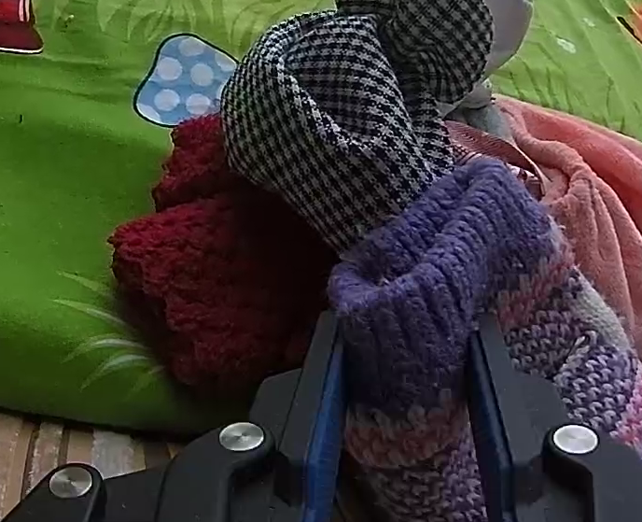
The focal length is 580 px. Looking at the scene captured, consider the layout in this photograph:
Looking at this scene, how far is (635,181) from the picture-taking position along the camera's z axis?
22.9cm

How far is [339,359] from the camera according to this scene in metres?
0.103

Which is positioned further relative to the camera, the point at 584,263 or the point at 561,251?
the point at 584,263

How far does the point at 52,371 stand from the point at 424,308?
4.33 inches

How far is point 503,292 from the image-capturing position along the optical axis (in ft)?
0.388

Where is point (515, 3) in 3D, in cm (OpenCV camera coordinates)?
(6.5, -8.6, 17.2)

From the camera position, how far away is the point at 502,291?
11.8 cm

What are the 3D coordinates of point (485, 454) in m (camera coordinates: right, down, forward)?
(0.025, 0.031, 0.084)

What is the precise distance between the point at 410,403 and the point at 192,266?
0.078 metres

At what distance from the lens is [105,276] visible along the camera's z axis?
176mm

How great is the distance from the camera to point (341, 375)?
0.335 feet

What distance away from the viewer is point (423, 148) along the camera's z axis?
13.4 cm

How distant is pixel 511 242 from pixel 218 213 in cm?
8.7

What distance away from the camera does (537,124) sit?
237 mm

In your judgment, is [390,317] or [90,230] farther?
[90,230]

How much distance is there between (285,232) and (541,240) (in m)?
0.075

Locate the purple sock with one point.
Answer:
[461,298]

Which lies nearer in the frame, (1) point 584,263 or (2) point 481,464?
(2) point 481,464
